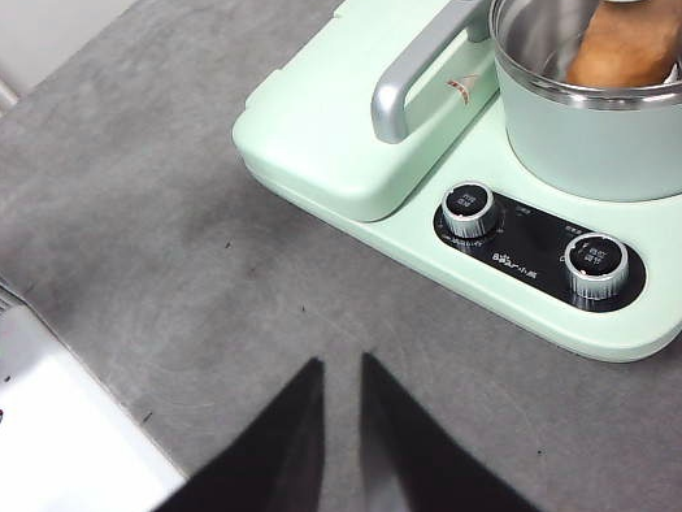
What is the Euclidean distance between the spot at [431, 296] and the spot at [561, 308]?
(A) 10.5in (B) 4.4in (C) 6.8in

(B) 4.4in

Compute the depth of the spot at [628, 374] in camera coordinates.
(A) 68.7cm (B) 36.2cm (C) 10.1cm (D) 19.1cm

(B) 36.2cm

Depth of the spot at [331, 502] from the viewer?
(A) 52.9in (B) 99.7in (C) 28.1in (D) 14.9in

(D) 14.9in

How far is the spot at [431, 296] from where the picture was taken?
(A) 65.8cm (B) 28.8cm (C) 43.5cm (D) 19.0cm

(C) 43.5cm

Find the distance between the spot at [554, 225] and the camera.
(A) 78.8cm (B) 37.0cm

(B) 37.0cm

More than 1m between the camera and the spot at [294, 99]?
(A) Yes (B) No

(B) No

